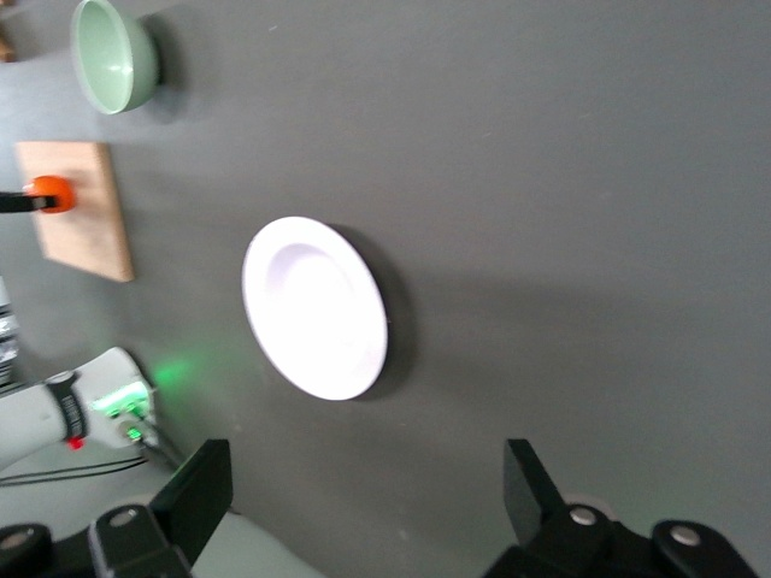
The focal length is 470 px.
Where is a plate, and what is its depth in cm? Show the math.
Location: (311, 295)
Opposite edges: (272, 223), (357, 393)
Apparent span = √((357 - 272)² + (393 - 223)²) = 190 px
Actual span ≈ 21.4 cm
Distance = focal length · actual span / apparent span = 470 · 21.4 / 190 = 52.9 cm
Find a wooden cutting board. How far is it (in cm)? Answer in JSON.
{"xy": [84, 237], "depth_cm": 87.3}
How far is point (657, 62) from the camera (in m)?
0.310
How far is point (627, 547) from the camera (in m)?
0.100
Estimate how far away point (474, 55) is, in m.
0.378
